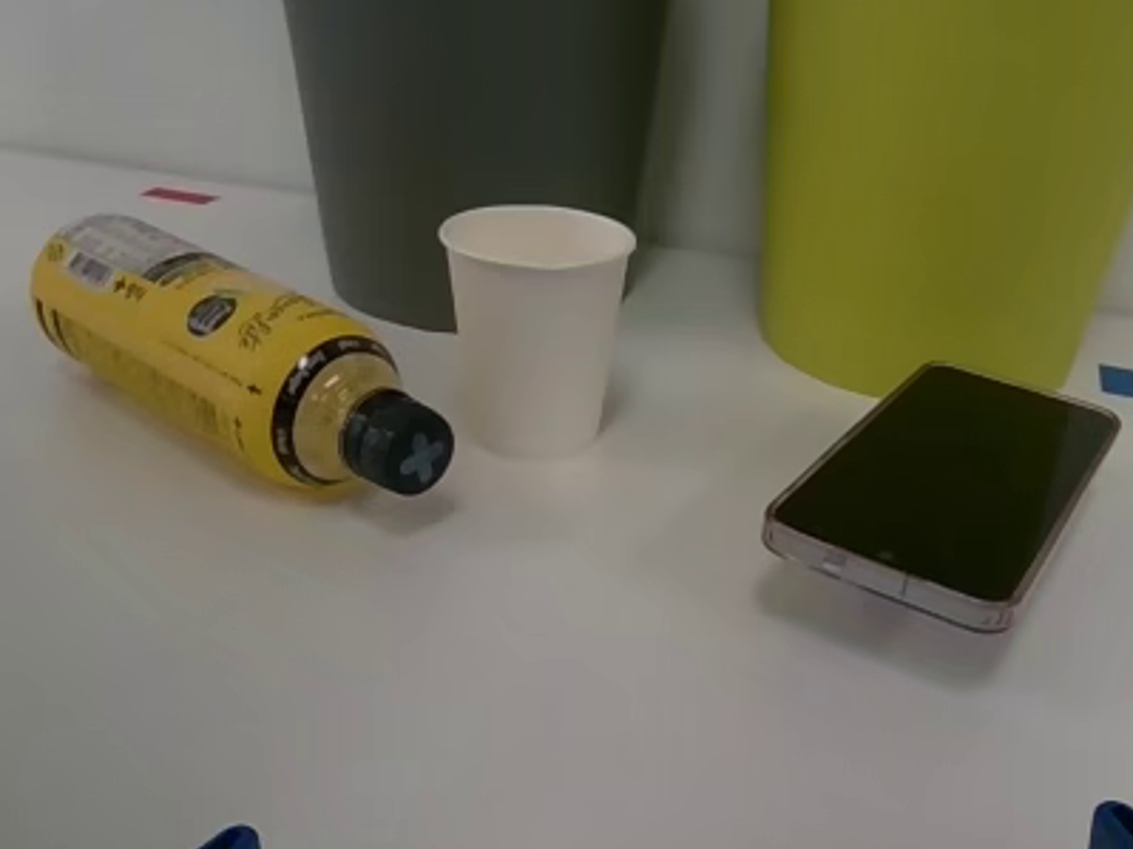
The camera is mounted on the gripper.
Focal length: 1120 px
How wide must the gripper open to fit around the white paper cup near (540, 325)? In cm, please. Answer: I'd say 6.0 centimetres.
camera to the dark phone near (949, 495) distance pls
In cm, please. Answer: It's 35.7 centimetres away.
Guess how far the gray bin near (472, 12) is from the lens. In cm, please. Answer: It's 45.6 centimetres away.
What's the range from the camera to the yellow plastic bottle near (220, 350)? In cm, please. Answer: It's 37.8 centimetres away.
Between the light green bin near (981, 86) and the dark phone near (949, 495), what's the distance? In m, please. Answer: roughly 0.178 metres
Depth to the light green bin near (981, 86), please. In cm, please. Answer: Around 42.9 centimetres.
